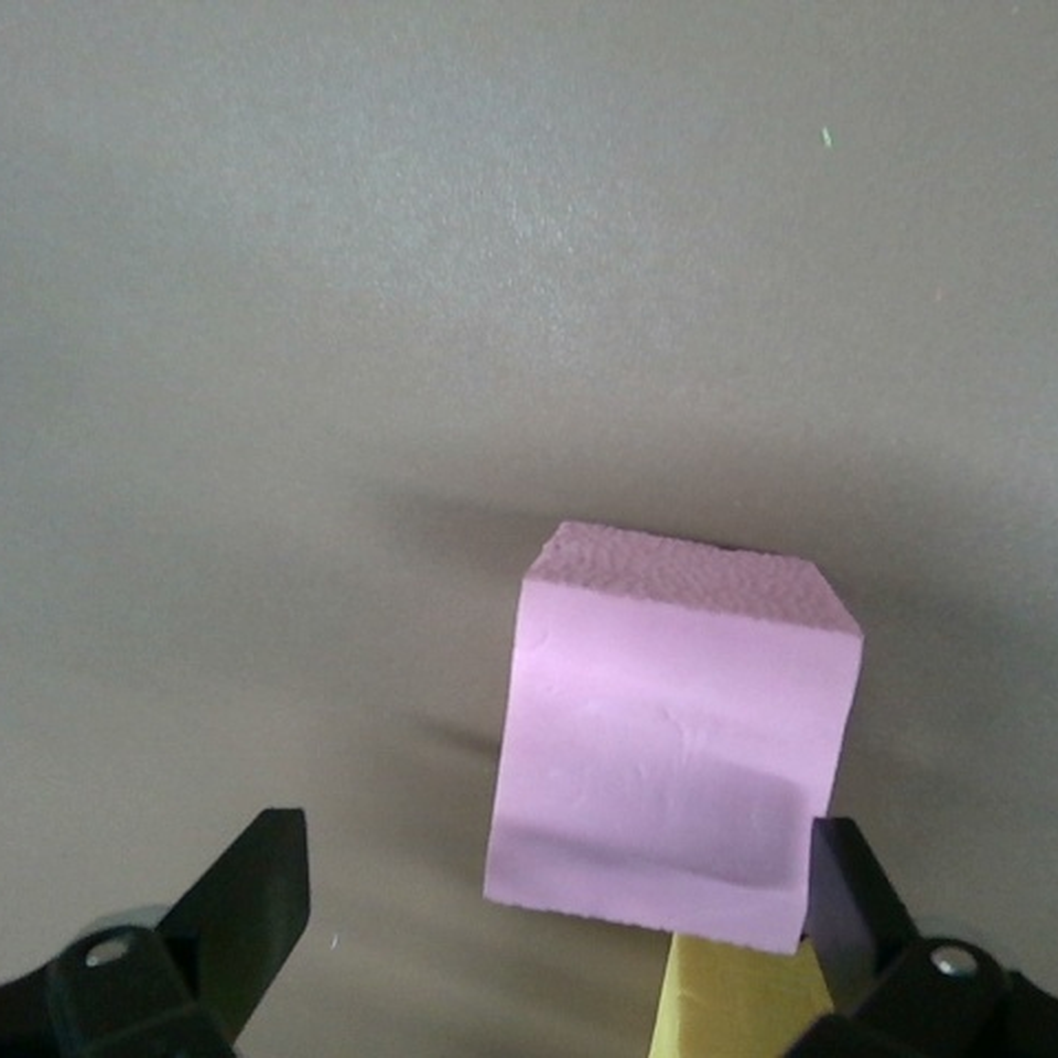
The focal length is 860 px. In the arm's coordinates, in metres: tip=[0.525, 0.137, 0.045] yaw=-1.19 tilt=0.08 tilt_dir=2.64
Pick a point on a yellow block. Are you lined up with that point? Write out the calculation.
Yellow block: pixel (730, 1001)
Where the gripper would land: (559, 861)
Gap right in the picture ≈ 0.035 m
Gap up in the picture ≈ -0.048 m
Picture right, in the arm's axes = (cos(yaw), sin(yaw)) = (cos(-1.19), sin(-1.19)) = (0.372, -0.928)
Picture up, in the arm's axes = (-sin(yaw), cos(yaw)) = (0.928, 0.372)
Move = gap right · picture right + gap up · picture up = 0.035 · (0.372, -0.928) + (-0.048) · (0.928, 0.372) = (-0.032, -0.050) m
Goal = tip + move = (0.525, 0.137) + (-0.032, -0.050) = (0.493, 0.087) m
Length of the move = √((-0.032)² + (-0.050)²) = 0.059 m
Lined up (within 0.02 m)? 0.059 ≥ 0.02, so no
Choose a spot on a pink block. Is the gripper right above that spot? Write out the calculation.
Pink block: pixel (682, 688)
Where the gripper would land: (559, 861)
Gap right in the picture ≈ 0.023 m
Gap up in the picture ≈ 0.037 m
Picture right, in the arm's axes = (cos(yaw), sin(yaw)) = (cos(-1.19), sin(-1.19)) = (0.372, -0.928)
Picture up, in the arm's axes = (-sin(yaw), cos(yaw)) = (0.928, 0.372)
Move = gap right · picture right + gap up · picture up = 0.023 · (0.372, -0.928) + 0.037 · (0.928, 0.372) = (0.043, -0.008) m
Goal = tip + move = (0.525, 0.137) + (0.043, -0.008) = (0.568, 0.129) m
Length of the move = √(0.043² + (-0.008)²) = 0.044 m
Lined up (within 0.02 m)? 0.044 ≥ 0.02, so no
